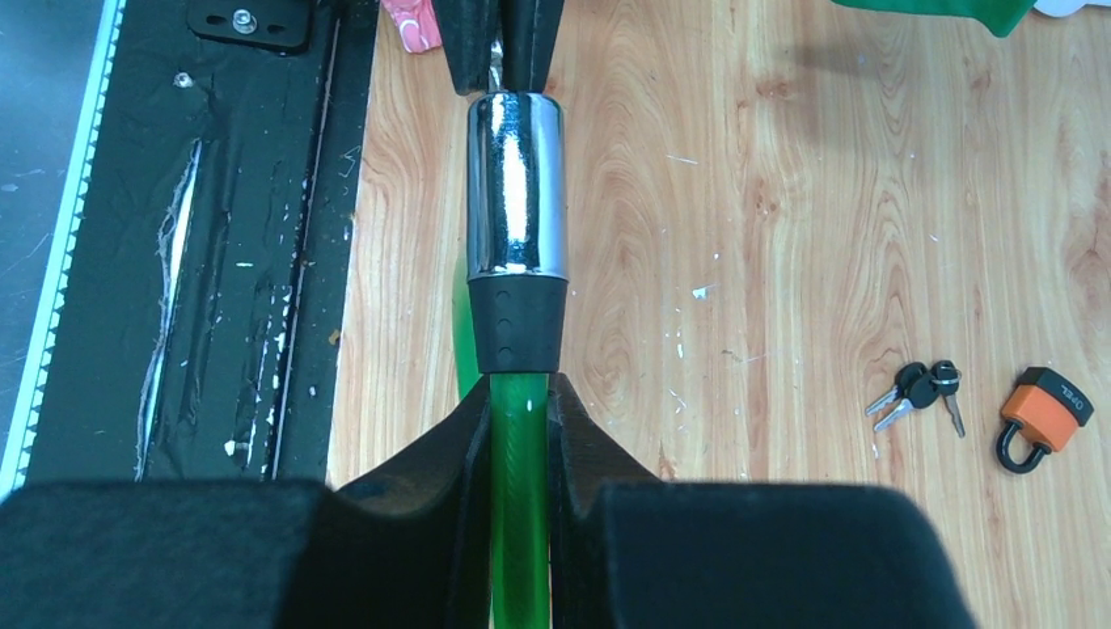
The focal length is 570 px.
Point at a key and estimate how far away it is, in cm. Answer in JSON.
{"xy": [908, 374], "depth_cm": 38.4}
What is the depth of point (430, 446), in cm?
9.3
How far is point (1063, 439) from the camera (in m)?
0.381
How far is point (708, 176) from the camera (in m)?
0.390
